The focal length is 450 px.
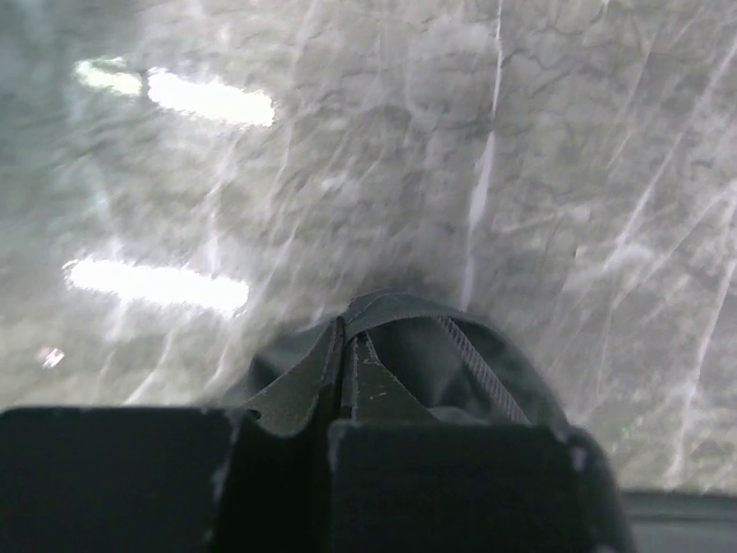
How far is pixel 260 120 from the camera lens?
141 mm

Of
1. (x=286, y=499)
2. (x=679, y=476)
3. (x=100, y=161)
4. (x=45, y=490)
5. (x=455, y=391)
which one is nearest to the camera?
(x=45, y=490)

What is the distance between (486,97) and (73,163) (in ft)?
0.437

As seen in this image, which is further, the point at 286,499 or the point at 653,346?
the point at 653,346

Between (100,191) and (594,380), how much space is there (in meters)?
0.200

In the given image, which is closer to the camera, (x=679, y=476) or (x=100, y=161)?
(x=100, y=161)

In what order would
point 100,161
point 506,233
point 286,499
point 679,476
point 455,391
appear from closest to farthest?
point 286,499, point 100,161, point 506,233, point 455,391, point 679,476

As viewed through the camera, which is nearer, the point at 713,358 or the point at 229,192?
the point at 229,192

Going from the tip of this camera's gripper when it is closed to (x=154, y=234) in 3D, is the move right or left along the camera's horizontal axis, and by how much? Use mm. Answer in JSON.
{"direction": "left", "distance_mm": 65}

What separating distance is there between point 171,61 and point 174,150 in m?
0.026

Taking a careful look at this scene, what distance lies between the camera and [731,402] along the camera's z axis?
0.200m

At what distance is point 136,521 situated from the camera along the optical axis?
0.029 meters

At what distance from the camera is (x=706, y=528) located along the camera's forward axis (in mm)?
221

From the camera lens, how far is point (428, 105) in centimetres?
14.5

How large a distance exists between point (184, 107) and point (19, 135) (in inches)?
2.00

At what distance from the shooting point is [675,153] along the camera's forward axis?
158 mm

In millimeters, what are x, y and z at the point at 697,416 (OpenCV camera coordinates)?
(149, 62, 200)

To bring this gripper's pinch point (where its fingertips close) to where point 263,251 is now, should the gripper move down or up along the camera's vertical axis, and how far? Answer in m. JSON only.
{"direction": "up", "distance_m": 0.027}

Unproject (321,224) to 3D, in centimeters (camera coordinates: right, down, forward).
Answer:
(-1.5, -1.9, 15.4)

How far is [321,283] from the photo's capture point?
16.2cm

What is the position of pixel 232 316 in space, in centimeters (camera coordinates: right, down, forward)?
(-4.9, 1.3, 16.3)

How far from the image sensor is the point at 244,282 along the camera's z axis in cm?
15.9

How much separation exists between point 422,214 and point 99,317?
119 mm

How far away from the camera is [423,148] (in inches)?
5.87

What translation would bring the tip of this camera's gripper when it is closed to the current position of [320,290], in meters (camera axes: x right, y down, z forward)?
(-0.011, -0.014, 0.013)

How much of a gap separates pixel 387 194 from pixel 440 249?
0.091 feet

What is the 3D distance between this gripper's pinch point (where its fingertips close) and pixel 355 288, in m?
0.020
